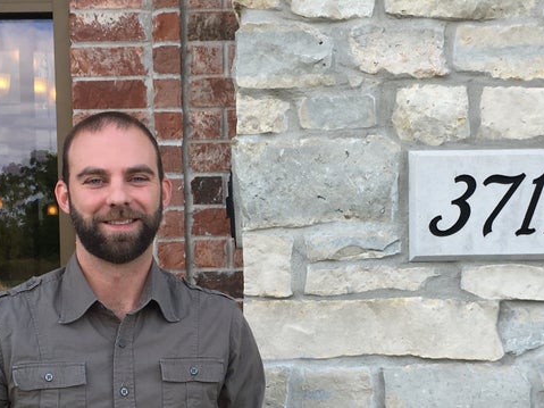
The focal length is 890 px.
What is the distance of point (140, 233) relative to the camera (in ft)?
6.05

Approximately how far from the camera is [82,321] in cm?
185

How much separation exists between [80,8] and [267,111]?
3.38 feet

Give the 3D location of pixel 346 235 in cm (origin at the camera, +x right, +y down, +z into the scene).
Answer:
(20, 9, 243)

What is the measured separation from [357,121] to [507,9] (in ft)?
1.66

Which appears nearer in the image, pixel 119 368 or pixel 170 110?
pixel 119 368

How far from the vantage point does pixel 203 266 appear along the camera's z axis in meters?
3.17

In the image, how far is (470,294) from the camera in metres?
2.42

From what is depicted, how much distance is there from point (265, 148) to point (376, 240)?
1.30ft

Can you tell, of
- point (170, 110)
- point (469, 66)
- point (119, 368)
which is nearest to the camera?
point (119, 368)

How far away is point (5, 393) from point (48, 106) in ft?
6.17

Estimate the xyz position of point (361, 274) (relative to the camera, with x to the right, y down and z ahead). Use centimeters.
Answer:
(24, 19, 243)

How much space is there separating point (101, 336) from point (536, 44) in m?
1.38

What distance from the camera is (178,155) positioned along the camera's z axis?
10.2 feet

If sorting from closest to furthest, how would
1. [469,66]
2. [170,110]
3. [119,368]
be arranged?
1. [119,368]
2. [469,66]
3. [170,110]

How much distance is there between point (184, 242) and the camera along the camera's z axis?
10.3 feet

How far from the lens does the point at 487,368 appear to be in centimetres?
242

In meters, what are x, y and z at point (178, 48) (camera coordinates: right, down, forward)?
(-0.32, -0.54, 3.11)

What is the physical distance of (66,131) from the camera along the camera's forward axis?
339cm

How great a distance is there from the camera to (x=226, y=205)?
118 inches

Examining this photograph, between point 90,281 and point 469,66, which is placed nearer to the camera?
point 90,281

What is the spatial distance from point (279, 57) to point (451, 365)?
0.96 m

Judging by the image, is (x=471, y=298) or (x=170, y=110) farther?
(x=170, y=110)
